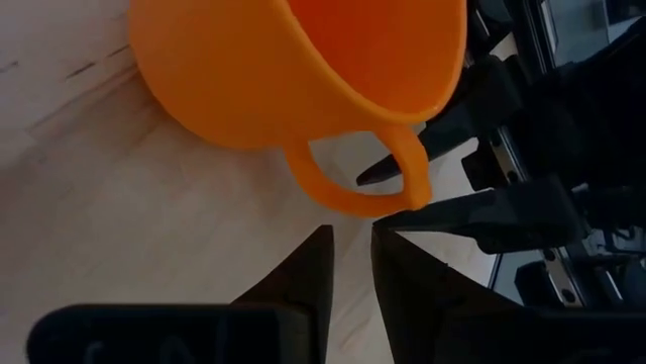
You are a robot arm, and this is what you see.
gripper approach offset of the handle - 0.8 inches
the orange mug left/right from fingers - 0.8 inches left
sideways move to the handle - 0.1 inches right
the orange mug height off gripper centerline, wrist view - 2.1 inches up
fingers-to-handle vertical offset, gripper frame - 0.2 inches up
